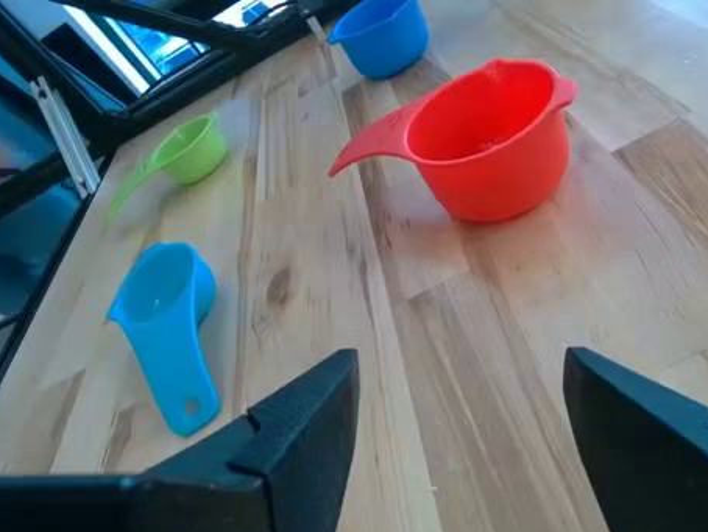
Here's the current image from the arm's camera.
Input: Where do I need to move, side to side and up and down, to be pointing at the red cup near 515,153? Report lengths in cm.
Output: 3.1 cm right, then 3.1 cm up
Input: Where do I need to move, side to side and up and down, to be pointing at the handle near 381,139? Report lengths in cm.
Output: 3.2 cm left, then 3.2 cm up
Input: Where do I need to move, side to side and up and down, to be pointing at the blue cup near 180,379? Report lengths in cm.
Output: 13.6 cm left, then 8.5 cm down
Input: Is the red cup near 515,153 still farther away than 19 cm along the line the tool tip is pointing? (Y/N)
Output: N
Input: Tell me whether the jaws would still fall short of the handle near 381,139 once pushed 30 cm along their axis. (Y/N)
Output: N
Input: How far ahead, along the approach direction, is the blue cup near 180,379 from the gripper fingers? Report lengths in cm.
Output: ~13.3 cm
